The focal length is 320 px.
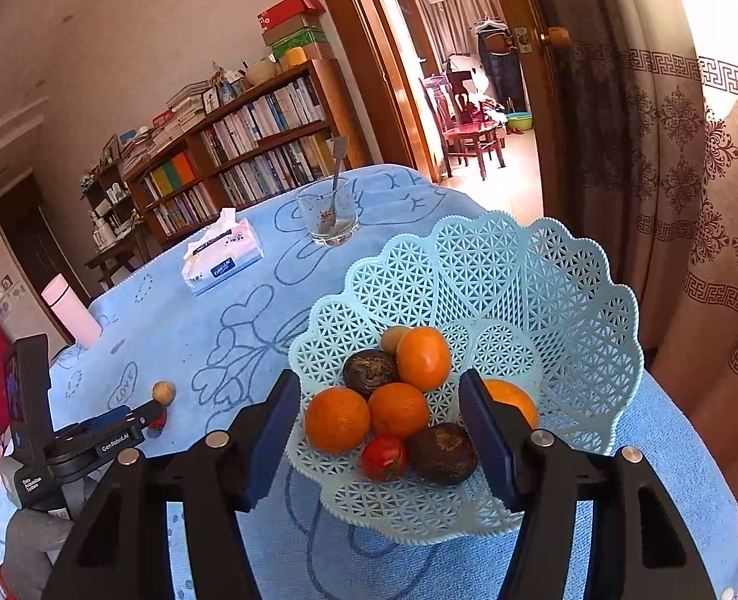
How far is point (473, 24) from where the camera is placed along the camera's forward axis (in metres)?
3.08

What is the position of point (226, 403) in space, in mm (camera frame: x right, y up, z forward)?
(-128, -93, 260)

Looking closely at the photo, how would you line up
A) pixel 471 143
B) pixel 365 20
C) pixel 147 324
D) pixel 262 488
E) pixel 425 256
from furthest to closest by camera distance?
pixel 471 143 > pixel 365 20 > pixel 147 324 > pixel 425 256 > pixel 262 488

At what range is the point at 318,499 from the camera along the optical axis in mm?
173

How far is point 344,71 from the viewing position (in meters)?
1.14

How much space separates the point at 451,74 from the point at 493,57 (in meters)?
1.61

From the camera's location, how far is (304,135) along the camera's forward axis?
4.002 feet

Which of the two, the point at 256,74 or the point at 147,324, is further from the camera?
the point at 256,74

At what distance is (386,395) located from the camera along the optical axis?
0.18 meters

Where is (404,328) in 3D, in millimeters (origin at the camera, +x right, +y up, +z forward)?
(25, -20, 227)

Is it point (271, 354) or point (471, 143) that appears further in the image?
point (471, 143)

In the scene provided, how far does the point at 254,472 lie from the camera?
71mm

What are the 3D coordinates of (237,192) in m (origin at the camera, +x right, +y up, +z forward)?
(-0.695, 0.562, 1.533)

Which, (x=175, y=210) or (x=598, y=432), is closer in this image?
(x=598, y=432)

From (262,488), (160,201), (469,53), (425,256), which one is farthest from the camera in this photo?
(469,53)

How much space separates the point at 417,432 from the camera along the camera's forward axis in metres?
0.17

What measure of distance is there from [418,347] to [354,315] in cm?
7.2

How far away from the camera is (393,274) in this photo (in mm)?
254

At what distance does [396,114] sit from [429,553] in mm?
1430

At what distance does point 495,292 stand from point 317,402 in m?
0.15

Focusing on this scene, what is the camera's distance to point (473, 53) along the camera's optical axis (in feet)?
11.34

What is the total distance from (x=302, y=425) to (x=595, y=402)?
16.4cm

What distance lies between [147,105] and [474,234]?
6.899 feet
